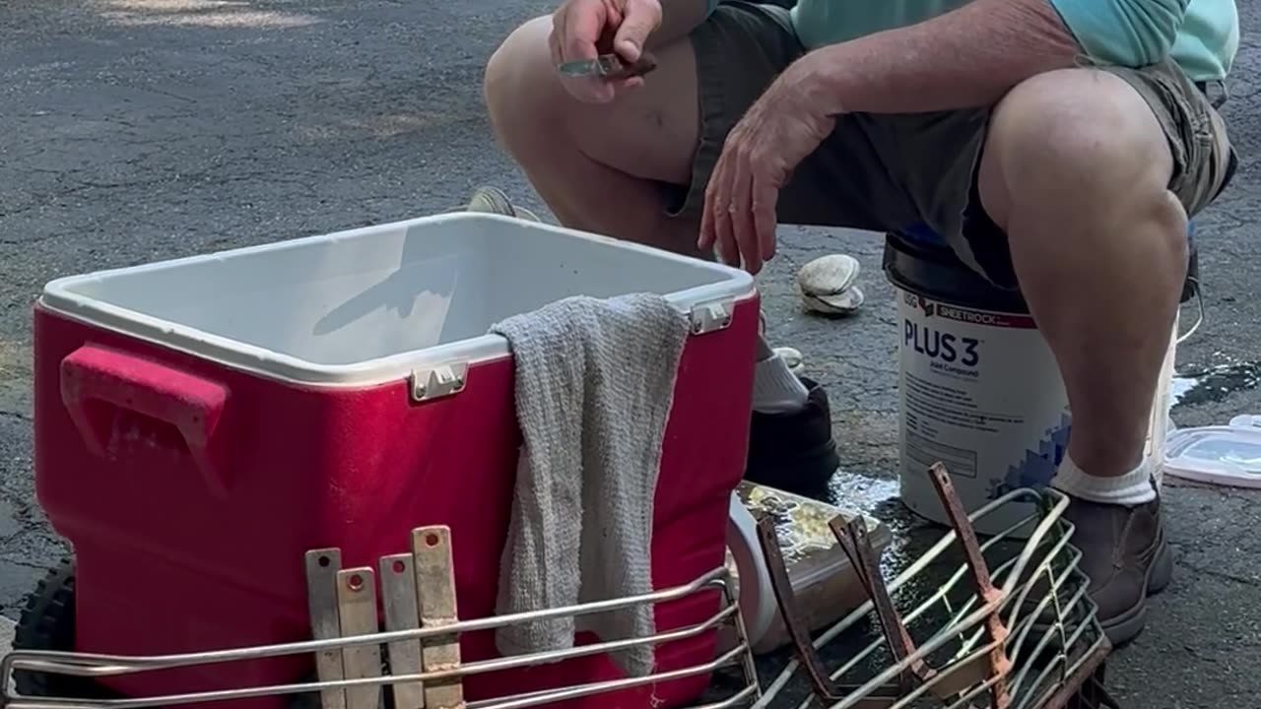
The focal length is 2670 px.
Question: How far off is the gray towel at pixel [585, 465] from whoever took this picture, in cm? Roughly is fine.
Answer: The gray towel at pixel [585, 465] appears at a camera distance of 215 cm.

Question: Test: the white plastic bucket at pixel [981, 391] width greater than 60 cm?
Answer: Nope

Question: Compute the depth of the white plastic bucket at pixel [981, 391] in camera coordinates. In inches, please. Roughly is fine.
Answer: The camera is separated from the white plastic bucket at pixel [981, 391] by 106 in.

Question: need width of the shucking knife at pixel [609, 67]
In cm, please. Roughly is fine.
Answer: The estimated width of the shucking knife at pixel [609, 67] is 2 cm.

